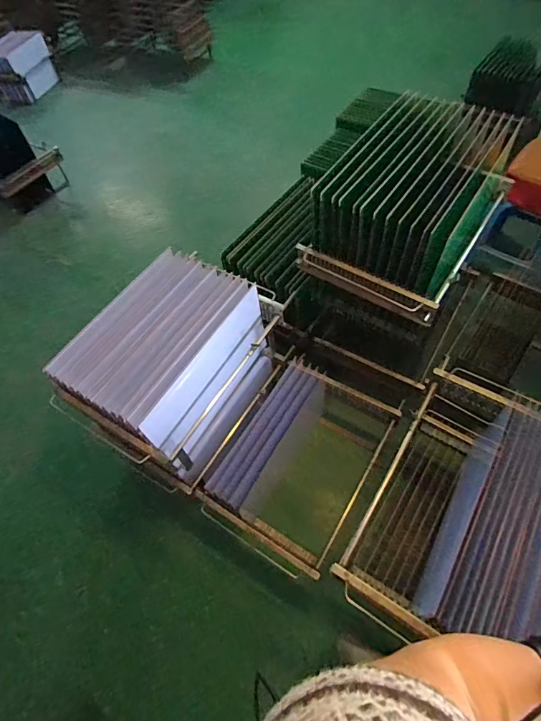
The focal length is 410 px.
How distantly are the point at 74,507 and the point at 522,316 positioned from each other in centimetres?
182.2

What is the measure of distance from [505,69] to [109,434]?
2.686 m

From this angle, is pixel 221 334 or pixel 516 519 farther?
pixel 221 334

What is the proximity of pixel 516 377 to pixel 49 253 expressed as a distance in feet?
7.810

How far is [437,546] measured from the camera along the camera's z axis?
1111 millimetres

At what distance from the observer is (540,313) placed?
159.5cm

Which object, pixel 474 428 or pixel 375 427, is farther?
pixel 375 427

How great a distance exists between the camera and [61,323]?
89.55 inches

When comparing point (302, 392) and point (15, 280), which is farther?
point (15, 280)

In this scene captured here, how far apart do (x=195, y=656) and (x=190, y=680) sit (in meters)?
0.057

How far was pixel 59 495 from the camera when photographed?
1497 mm

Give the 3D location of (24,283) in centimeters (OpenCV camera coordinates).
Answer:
(-126.0, -39.7, 216.2)

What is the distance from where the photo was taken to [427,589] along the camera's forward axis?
106.5 cm

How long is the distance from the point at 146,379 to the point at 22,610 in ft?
2.799

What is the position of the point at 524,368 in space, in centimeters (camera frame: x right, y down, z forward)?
(107.8, 3.2, 170.7)

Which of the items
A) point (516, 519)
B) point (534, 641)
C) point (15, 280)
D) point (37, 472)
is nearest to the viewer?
point (534, 641)

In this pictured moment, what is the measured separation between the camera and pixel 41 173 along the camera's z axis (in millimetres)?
2396

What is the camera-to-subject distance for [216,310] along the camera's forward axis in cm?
114.1

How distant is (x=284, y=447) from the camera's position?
1.502 metres

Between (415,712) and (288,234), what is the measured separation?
136.3 centimetres

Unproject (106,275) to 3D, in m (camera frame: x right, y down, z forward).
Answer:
(-0.926, -0.486, 2.361)

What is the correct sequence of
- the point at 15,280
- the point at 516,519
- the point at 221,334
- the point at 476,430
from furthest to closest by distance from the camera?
the point at 15,280, the point at 476,430, the point at 221,334, the point at 516,519

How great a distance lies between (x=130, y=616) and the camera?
1.324 meters
